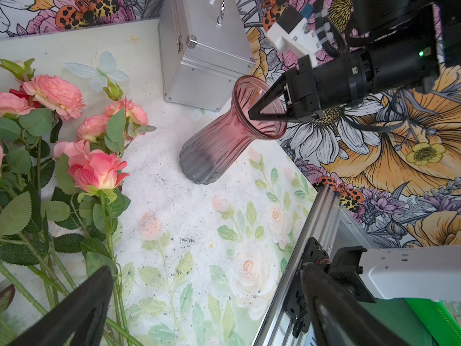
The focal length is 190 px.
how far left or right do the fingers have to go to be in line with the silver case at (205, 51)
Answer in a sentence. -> That's 9 millimeters left.
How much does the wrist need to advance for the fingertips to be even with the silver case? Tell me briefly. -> Estimated 367 millimeters.
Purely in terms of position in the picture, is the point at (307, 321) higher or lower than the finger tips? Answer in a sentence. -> In the picture, the point at (307, 321) appears lower than the finger tips.
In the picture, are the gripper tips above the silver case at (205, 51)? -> No.
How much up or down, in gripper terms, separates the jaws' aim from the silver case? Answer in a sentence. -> Shift 107 millimeters up to line up.
